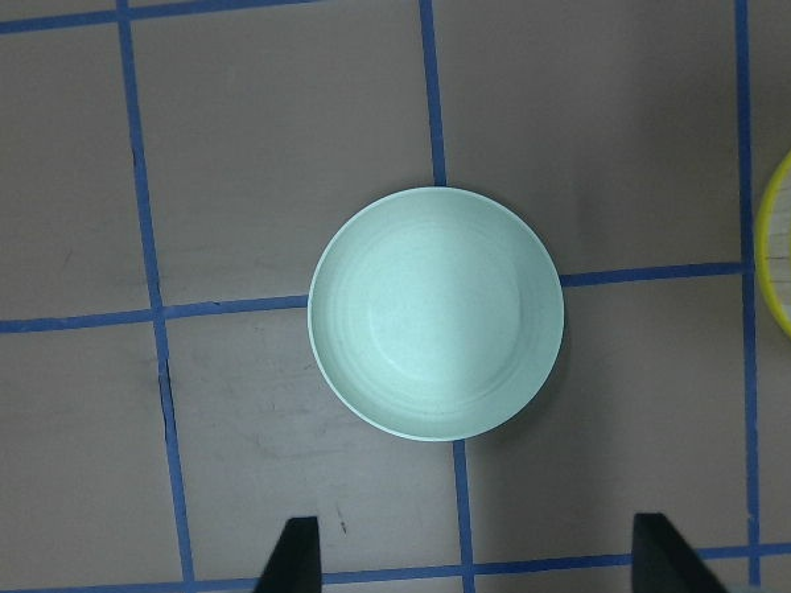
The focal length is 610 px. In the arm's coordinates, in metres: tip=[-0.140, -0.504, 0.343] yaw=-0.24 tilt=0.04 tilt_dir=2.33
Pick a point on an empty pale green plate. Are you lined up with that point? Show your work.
Empty pale green plate: at (436, 312)
Going straight down, the gripper lands at: (456, 354)
Error right in the image ≈ -0.016 m
Error up in the image ≈ 0.035 m
Image right, in the arm's axes = (cos(yaw), sin(yaw)) = (cos(-0.24), sin(-0.24)) = (0.971, -0.238)
Image up, in the arm's axes = (-sin(yaw), cos(yaw)) = (0.238, 0.971)
Move = error right · image right + error up · image up = -0.016 · (0.971, -0.238) + 0.035 · (0.238, 0.971) = (-0.007, 0.038) m
Goal = tip + move = (-0.140, -0.504) + (-0.007, 0.038) = (-0.147, -0.466) m
Distance to move = √((-0.007)² + 0.038²) = 0.039 m
Lined up (within 0.02 m)? 0.039 ≥ 0.02, so no
